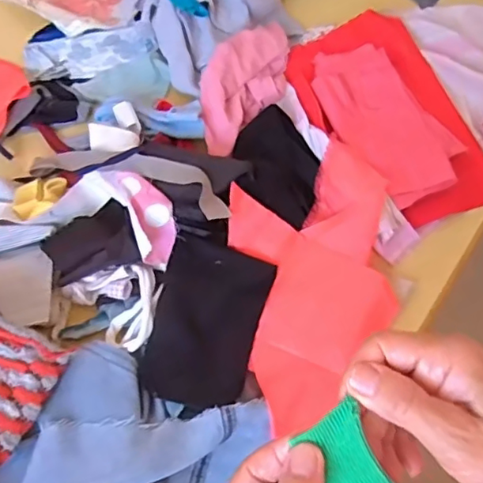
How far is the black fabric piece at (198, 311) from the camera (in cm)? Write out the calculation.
Endpoints: (228, 247), (179, 403)
Physical size ~ 18.2 cm
Size in pixels = sqrt((228 - 179)**2 + (403 - 247)**2) = 164 px
Focal length ~ 570 px
Distance from the camera = focal length * physical size / size in pixels = 570 * 18.2 / 164 = 63.3 cm
